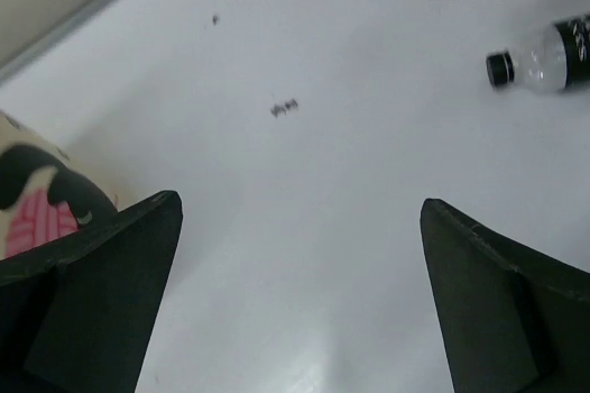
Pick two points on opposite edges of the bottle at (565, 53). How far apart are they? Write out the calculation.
True size ≈ 5.7 cm
Endpoints: (556, 23), (575, 83)
Apparent size = √((575 - 556)² + (83 - 23)²) = 63 px
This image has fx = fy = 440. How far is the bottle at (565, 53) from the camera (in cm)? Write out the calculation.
Depth = focal length × true size / apparent size = 440 × 5.7 / 63 = 39.8 cm
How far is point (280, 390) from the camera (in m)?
0.347
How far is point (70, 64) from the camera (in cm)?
55.4
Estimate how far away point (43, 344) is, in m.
0.077
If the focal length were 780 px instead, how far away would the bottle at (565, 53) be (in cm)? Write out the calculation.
Depth = focal length × true size / apparent size = 780 × 5.7 / 63 = 70.6 cm
